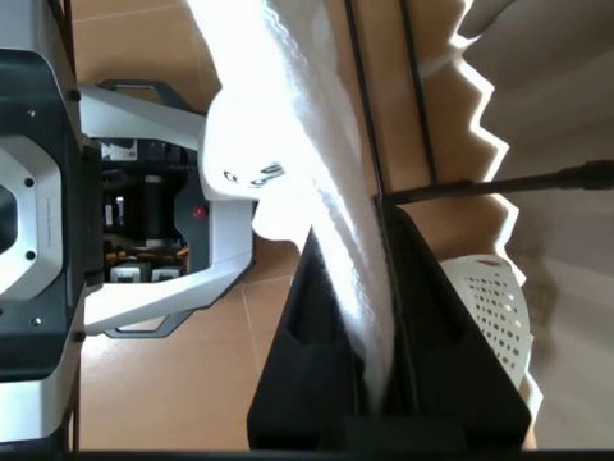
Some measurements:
Is the surface at 580,119 nearer than 150cm to the camera or not? True or false? Answer: True
Find the depth of the surface at 582,432. Tell me briefly. Answer: Looks like 97.1cm.
I'd like the distance from the camera to the surface at 184,252. Tell me briefly. Answer: Close to 103.3cm.
distance from camera to the surface at 200,430? Tell me briefly. Answer: I'd estimate 125.5cm.
Give me the range from the camera to the surface at 563,406. Tell me briefly. Answer: Roughly 104.0cm.
What's the z-distance of the surface at 462,168 from the camera? Tell me briefly. Answer: 120.8cm, roughly.
